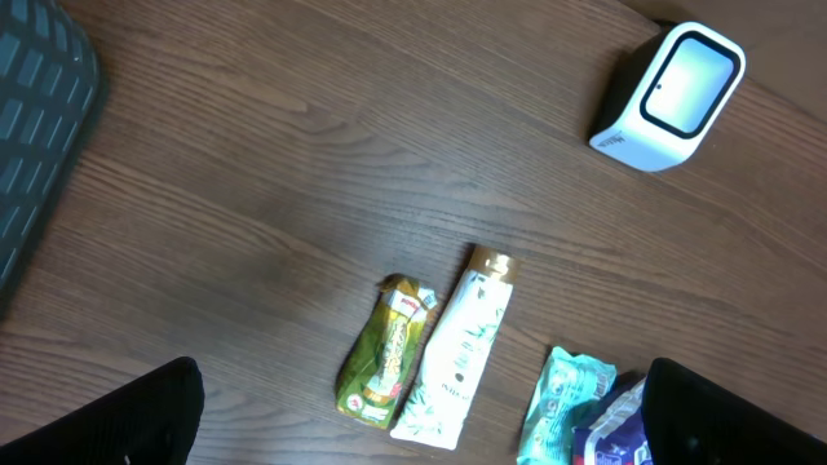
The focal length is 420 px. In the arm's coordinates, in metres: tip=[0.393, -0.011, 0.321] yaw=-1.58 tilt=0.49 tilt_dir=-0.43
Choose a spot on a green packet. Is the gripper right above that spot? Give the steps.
Green packet: pixel (377, 366)
Spot straight below the gripper: (345, 262)
Offset right in the image: about 0.028 m
Offset up in the image: about -0.091 m
Image right, in the arm's axes = (cos(yaw), sin(yaw)) = (cos(-1.58), sin(-1.58)) = (-0.009, -1.000)
Image up, in the arm's axes = (-sin(yaw), cos(yaw)) = (1.000, -0.009)
Move = offset right * image right + offset up * image up = 0.028 * (-0.009, -1.000) + (-0.091) * (1.000, -0.009) = (-0.091, -0.027) m
Goal = tip + move = (0.393, -0.011) + (-0.091, -0.027) = (0.302, -0.038) m
Length of the move = sqrt((-0.091)^2 + (-0.027)^2) = 0.095 m
Lined up (within 0.02 m)? 0.095 >= 0.02, so no
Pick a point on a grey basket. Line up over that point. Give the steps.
Grey basket: pixel (49, 71)
Spot straight below the gripper: (345, 262)
Offset right in the image: about -0.206 m
Offset up in the image: about 0.141 m
Image right, in the arm's axes = (cos(yaw), sin(yaw)) = (cos(-1.58), sin(-1.58)) = (-0.009, -1.000)
Image up, in the arm's axes = (-sin(yaw), cos(yaw)) = (1.000, -0.009)
Move = offset right * image right + offset up * image up = -0.206 * (-0.009, -1.000) + 0.141 * (1.000, -0.009) = (0.143, 0.205) m
Goal = tip + move = (0.393, -0.011) + (0.143, 0.205) = (0.536, 0.194) m
Length of the move = sqrt(0.143^2 + 0.205^2) = 0.250 m
Lined up already (within 0.02 m)? 0.250 >= 0.02, so no
